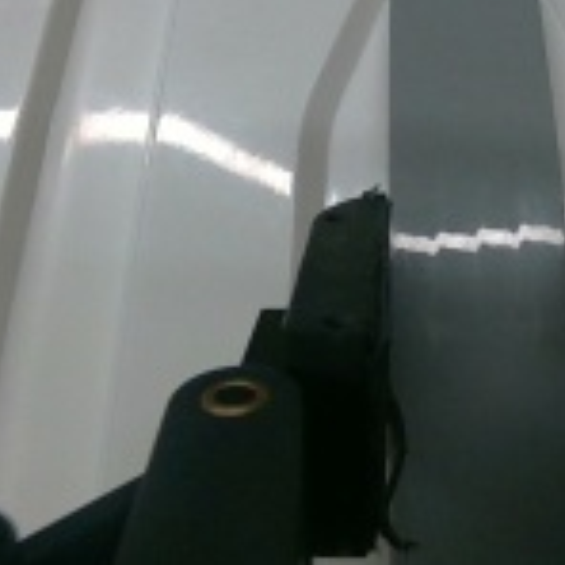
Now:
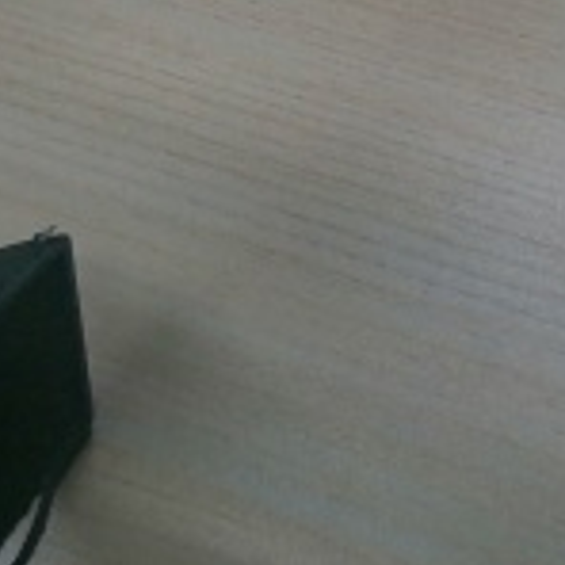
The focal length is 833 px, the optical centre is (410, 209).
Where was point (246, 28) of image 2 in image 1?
out of view
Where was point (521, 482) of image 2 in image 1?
out of view
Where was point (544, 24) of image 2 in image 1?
out of view
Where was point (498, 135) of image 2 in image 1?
out of view
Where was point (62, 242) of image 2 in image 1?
on the gripper
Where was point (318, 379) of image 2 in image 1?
out of view
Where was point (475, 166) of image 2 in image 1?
out of view
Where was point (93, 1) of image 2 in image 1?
out of view
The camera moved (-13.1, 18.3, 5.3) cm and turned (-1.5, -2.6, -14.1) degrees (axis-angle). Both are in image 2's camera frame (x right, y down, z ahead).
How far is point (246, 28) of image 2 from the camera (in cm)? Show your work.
Match in image 1: out of view, so can't triangulate
Depth ~ 12.3 cm
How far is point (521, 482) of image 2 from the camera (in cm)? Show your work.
Match in image 1: out of view, so can't triangulate
Depth ~ 9.3 cm
